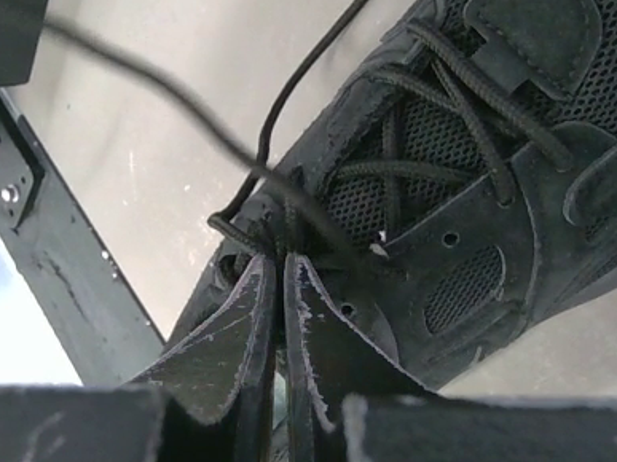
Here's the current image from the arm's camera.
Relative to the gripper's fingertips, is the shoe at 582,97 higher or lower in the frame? Higher.
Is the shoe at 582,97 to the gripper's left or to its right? Right.
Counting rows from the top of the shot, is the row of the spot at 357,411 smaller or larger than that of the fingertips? Larger.
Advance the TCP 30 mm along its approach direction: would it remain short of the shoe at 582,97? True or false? False.
